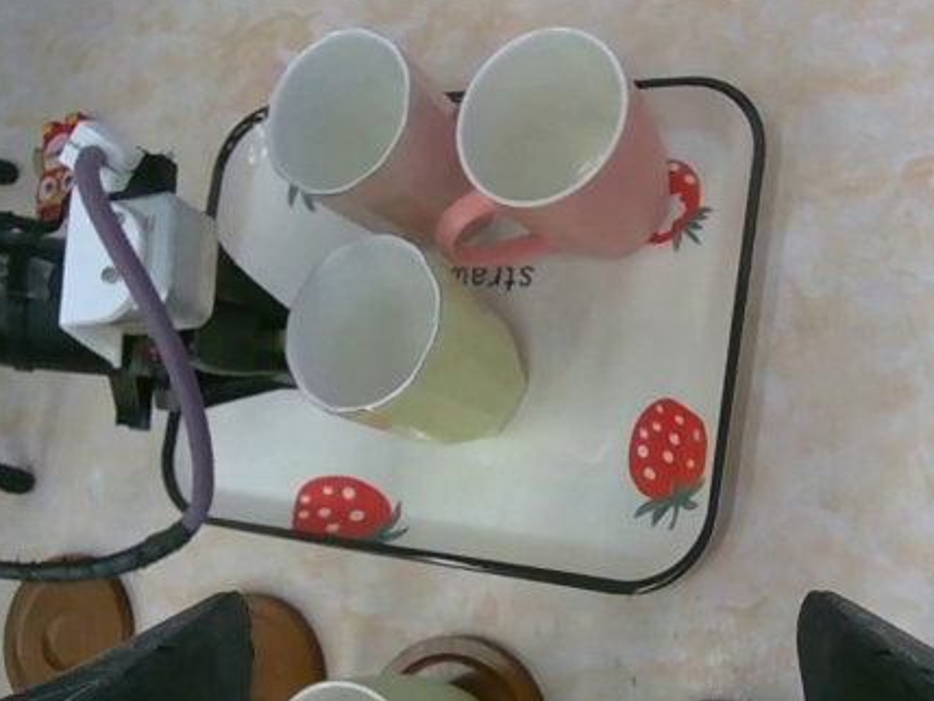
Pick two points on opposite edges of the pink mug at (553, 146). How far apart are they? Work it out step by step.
True size ≈ 9.4 cm
Endpoints: (458, 146), (662, 146)
Apparent size = 662 - 458 = 204 px
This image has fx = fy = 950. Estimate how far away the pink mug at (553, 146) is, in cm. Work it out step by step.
Depth = focal length · true size / apparent size = 950 · 9.4 / 204 = 43.8 cm
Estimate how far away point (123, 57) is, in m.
0.68
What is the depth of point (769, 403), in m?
0.46
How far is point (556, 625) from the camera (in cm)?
49.2
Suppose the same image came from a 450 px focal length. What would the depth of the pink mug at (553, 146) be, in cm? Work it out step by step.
Depth = focal length · true size / apparent size = 450 · 9.4 / 204 = 20.7 cm
